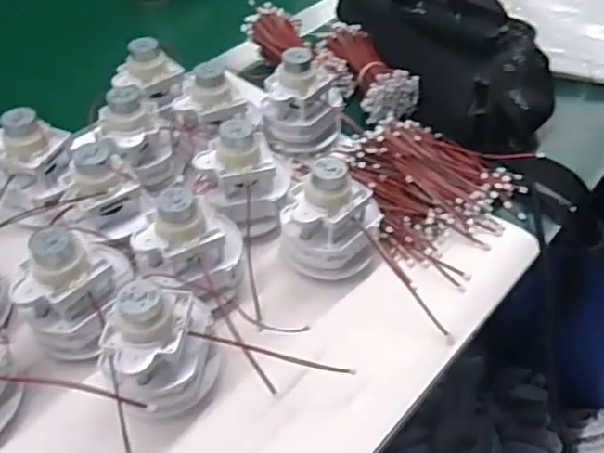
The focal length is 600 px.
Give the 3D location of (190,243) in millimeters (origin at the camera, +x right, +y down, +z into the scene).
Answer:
(-71, 11, 380)

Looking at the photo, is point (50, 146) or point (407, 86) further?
point (407, 86)

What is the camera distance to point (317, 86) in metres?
0.504

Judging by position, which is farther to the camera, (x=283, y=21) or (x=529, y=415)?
(x=529, y=415)

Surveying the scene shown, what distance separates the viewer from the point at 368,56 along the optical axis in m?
0.589

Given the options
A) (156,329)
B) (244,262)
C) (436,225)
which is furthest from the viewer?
(436,225)

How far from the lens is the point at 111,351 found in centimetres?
33.4

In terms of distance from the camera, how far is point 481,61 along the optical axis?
20.91 inches

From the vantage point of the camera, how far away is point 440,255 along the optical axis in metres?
0.452

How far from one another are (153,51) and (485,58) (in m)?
0.293

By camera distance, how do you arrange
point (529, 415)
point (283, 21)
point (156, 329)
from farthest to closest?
point (529, 415), point (283, 21), point (156, 329)

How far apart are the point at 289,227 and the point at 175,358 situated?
132mm

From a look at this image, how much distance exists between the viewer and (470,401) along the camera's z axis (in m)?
0.730

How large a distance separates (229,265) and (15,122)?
0.185m

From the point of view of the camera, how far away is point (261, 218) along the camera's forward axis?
0.456 meters

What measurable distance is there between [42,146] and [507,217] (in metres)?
0.365

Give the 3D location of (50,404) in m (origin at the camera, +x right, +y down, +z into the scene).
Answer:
(-0.154, 0.109, 0.365)

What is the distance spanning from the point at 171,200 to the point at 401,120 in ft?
0.859

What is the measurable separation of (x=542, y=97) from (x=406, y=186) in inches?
6.51

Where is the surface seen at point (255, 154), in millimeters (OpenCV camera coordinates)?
(-34, -52, 434)

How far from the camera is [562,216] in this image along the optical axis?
48.6 centimetres

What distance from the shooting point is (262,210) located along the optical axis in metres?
0.455

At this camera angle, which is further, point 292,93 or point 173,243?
point 292,93
